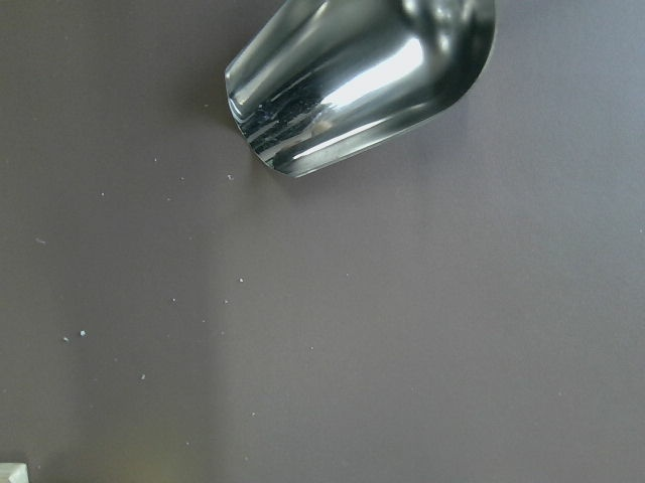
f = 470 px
i need the depth for the metal scoop at column 353, row 81
Tell me briefly.
Answer:
Estimated at 25.0 cm.
20 cm — is the surface at column 467, row 418 closer than that to the camera? Write 1 for yes and 0 for no.
Answer:
0
Give the depth of the surface at column 401, row 323 relative to the camera. Tell me briefly.
Answer:
Looks like 29.3 cm.
Checking: how far is the surface at column 95, row 284 from my camera right now? Tell me briefly.
Answer:
It's about 28.3 cm away.
What is the distance between the camera and the surface at column 35, row 132? Tell me briefly.
Answer:
Somewhere near 27.0 cm.
From where this photo was taken, how far away is the surface at column 377, row 188? Tell me briefly.
Answer:
28.2 cm from the camera.
Tell me the distance between the metal scoop at column 353, row 81 and the surface at column 401, row 323. Tell me briefly.
Answer:
Straight line: 14.9 cm.
So how far away from us is the surface at column 622, row 349 in this picture? Tell me briefly.
Answer:
Close to 30.1 cm.
